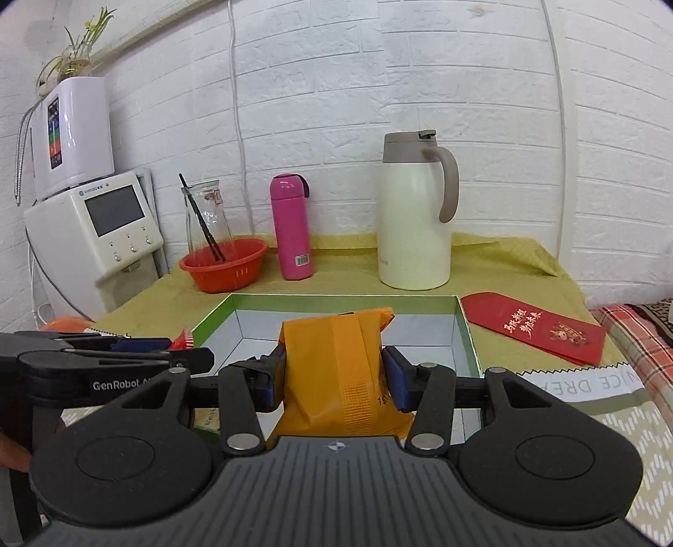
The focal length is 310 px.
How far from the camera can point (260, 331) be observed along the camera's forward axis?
40.0cm

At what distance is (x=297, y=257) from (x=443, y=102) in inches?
16.01

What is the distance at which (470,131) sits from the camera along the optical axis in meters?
0.507

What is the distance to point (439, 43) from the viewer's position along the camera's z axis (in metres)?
0.451

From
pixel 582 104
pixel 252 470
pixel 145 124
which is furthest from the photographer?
pixel 145 124

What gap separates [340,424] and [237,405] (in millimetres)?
53

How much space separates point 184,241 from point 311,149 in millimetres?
415

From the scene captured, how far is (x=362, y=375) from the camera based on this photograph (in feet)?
0.386

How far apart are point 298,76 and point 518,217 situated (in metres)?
0.521

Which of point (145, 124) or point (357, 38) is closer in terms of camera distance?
point (357, 38)

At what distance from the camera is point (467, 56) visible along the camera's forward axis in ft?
1.469

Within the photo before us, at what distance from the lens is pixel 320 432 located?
0.350ft

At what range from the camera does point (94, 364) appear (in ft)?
0.369

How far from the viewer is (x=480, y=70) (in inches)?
17.87

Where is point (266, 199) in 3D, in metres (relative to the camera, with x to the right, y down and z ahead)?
(-0.156, -0.161, 0.657)

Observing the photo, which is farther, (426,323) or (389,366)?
(426,323)

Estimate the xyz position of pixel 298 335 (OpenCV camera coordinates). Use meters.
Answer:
(-0.017, 0.027, 0.133)

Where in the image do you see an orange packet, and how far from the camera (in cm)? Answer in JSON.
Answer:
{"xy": [337, 362], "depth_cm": 12.3}
